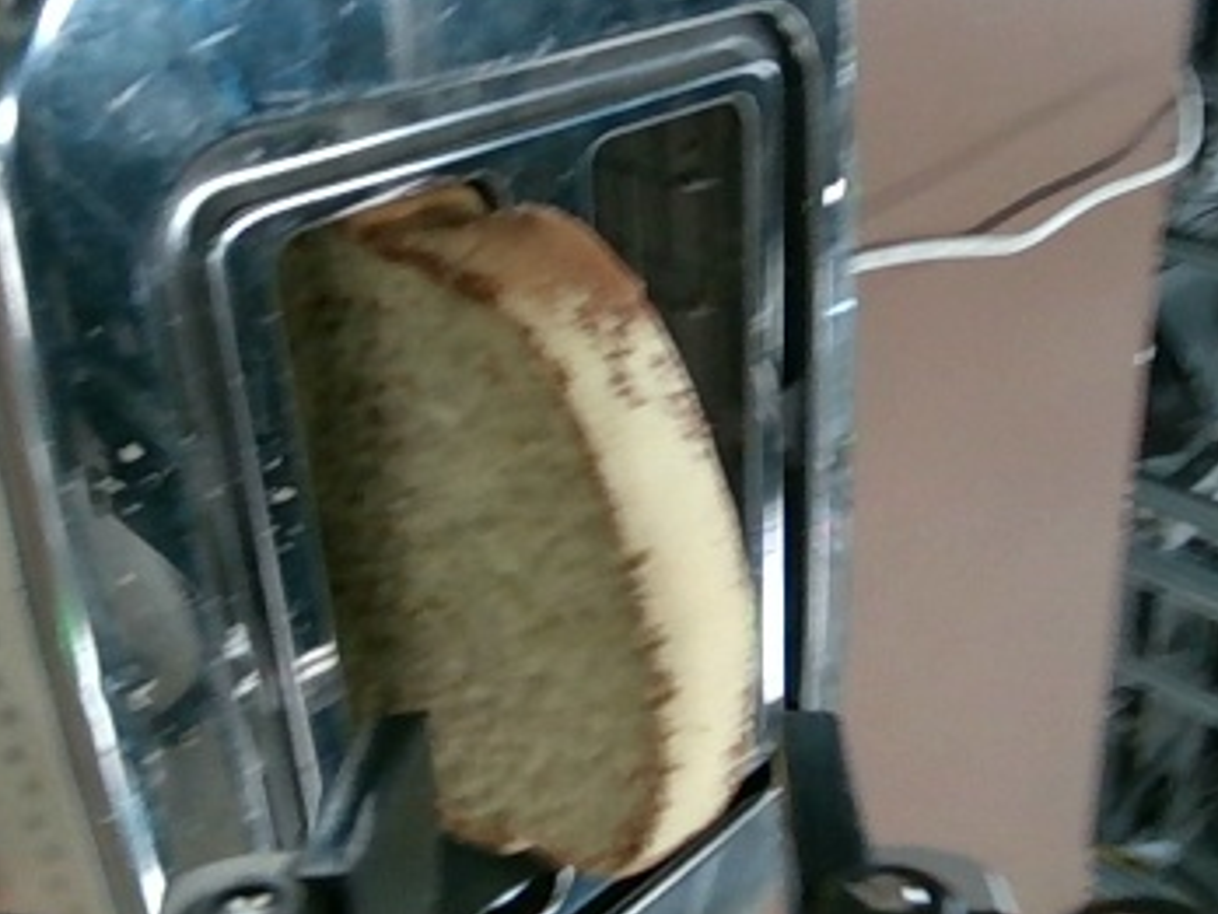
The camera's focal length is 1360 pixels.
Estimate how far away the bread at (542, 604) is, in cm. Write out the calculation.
Physical span ~ 9.4 cm
Endpoints: (472, 194), (587, 867)
Span in pixels = sqrt((587 - 472)**2 + (867 - 194)**2) = 683 px
Distance = focal length * physical span / span in pixels = 1360 * 9.4 / 683 = 18.7 cm
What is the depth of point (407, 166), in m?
0.173
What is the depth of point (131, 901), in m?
0.178
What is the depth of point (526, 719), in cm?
18.4
